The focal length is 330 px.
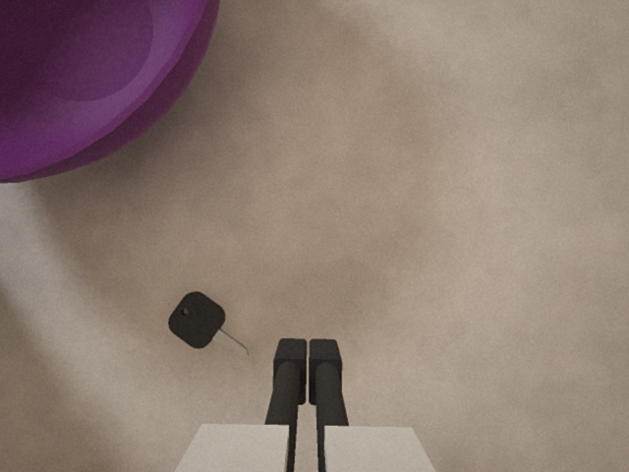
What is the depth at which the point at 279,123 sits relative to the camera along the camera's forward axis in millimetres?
183

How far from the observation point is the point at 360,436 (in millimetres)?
62

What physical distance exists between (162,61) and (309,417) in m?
0.212

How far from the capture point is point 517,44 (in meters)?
0.182

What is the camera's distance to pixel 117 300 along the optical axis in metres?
0.182

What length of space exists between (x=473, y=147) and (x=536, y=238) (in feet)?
0.198

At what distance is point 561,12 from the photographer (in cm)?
18.2

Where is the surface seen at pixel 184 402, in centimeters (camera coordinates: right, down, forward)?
(-7.3, 9.3, 18.1)

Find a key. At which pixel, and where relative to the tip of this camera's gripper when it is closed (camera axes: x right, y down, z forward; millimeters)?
(202, 324), offset (-59, 0, 50)

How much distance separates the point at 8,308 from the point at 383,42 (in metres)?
0.261

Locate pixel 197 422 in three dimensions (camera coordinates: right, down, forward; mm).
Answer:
(-66, 104, 181)

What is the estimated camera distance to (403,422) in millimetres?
179

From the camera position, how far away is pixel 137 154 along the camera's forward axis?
0.183 meters

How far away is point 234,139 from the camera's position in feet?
0.600

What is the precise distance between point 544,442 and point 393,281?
11.9cm
